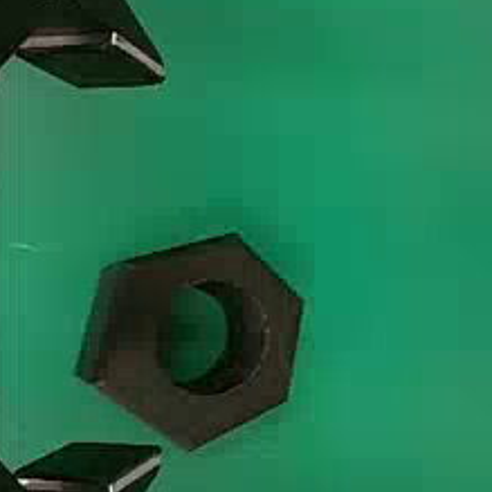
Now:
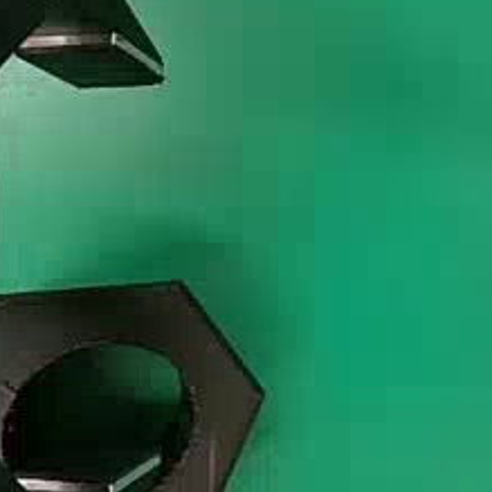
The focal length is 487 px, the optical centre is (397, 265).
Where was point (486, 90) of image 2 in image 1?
[394, 53]
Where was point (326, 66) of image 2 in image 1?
[274, 51]
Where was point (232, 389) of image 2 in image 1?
[283, 302]
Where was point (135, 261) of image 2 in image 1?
[169, 230]
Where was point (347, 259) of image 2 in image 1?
[319, 204]
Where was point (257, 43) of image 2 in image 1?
[218, 39]
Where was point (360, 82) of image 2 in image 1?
[301, 60]
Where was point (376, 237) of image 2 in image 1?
[337, 183]
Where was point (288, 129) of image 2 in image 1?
[256, 107]
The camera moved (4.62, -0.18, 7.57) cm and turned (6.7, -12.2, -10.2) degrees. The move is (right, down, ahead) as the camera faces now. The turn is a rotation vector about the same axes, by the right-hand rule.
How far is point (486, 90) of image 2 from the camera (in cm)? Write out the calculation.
In image 1: (394, 53)
Lens distortion: small
Corrected for the turn = (394, 53) rotated by (-6.7, 12.2, 10.2) degrees = (529, 125)
Shift in x = 529 - 486 = 43 px
Pixels from centre = 529 - 397 = 132 px
Depth = (focal length · move right - pixels from centre · move ahead) / shift = (487 · 4.62 - 132 · 7.57) / 43 = (2249.94 - 999.24) / 43 = 1250.7 / 43 = 29.1 cm
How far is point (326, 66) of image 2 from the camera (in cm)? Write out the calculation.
In image 1: (274, 51)
Lens distortion: small
Corrected for the turn = (274, 51) rotated by (-6.7, 12.2, 10.2) degrees = (415, 112)
Shift in x = 415 - 326 = 89 px
Pixels from centre = 415 - 397 = 18 px
Depth = (focal length · move right - pixels from centre · move ahead) / shift = (487 · 4.62 - 18 · 7.57) / 89 = (2249.94 - 136.26) / 89 = 2113.68 / 89 = 23.7 cm
